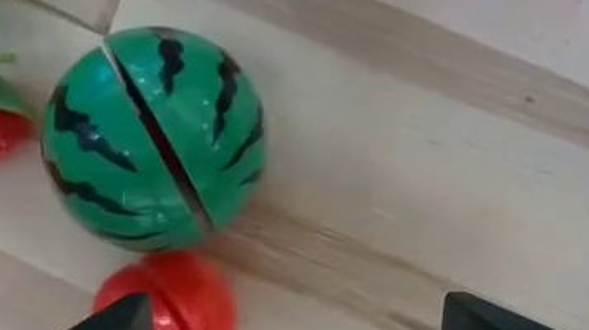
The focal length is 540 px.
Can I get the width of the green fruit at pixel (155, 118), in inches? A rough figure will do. approx. 2in
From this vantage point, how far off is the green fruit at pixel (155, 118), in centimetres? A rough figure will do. approx. 13cm
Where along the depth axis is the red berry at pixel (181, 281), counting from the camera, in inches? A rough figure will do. approx. 6in
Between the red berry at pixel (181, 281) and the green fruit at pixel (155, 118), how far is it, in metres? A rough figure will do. approx. 0.05m
